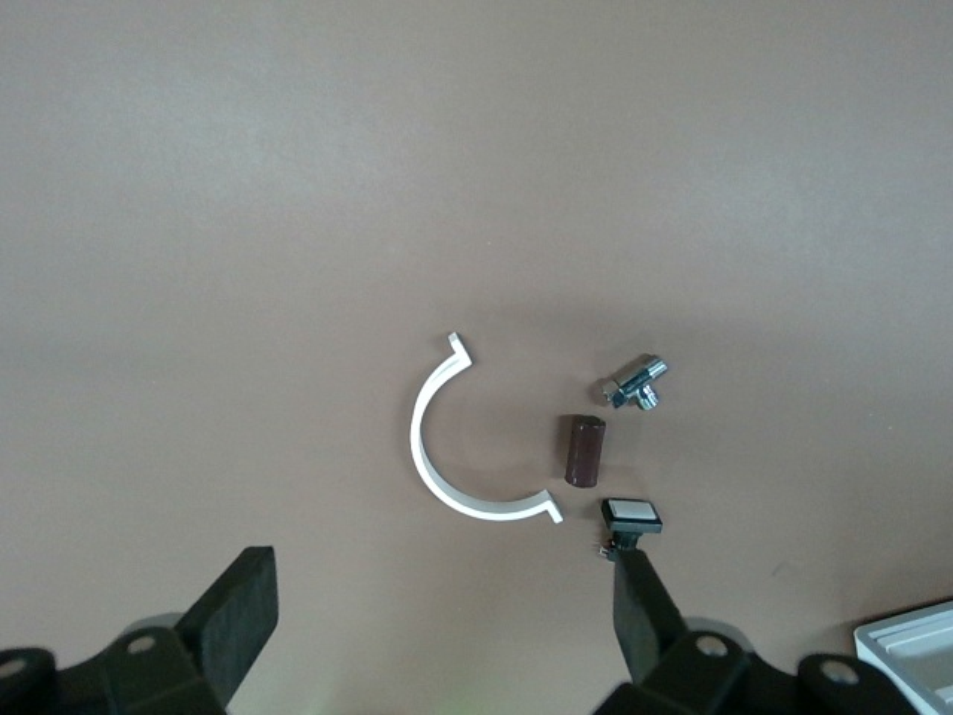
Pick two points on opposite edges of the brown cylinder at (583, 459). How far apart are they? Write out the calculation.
Actual span ~ 6.4 cm
Opposite edges: (580, 486), (590, 416)
Apparent span = sqrt((590 - 580)**2 + (486 - 416)**2) = 71 px
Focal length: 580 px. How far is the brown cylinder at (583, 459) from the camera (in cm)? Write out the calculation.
Distance from the camera = focal length * actual span / apparent span = 580 * 6.4 / 71 = 52.3 cm
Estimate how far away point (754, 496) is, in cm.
56.5
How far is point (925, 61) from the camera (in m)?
0.48
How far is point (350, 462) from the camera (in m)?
0.53
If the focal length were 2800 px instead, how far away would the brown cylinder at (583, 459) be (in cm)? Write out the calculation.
Distance from the camera = focal length * actual span / apparent span = 2800 * 6.4 / 71 = 252.4 cm
